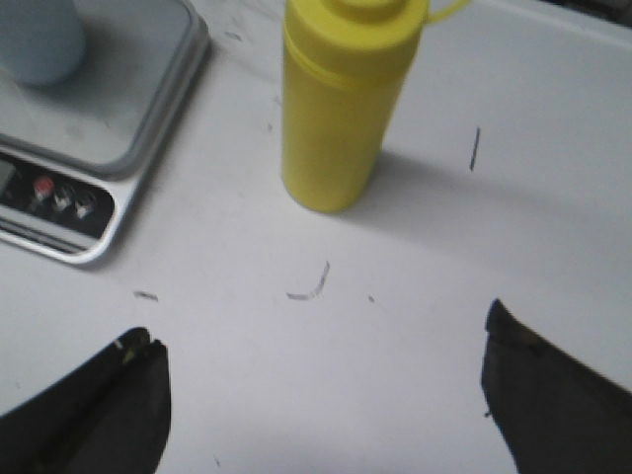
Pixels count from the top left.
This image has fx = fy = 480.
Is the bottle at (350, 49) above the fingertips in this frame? yes
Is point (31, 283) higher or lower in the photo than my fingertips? higher
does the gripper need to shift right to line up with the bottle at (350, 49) yes
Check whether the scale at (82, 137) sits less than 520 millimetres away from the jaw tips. yes
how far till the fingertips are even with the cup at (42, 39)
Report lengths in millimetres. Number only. 205
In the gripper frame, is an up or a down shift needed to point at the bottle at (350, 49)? up
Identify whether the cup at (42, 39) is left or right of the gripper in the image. left
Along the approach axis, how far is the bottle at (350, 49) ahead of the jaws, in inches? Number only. 4.6
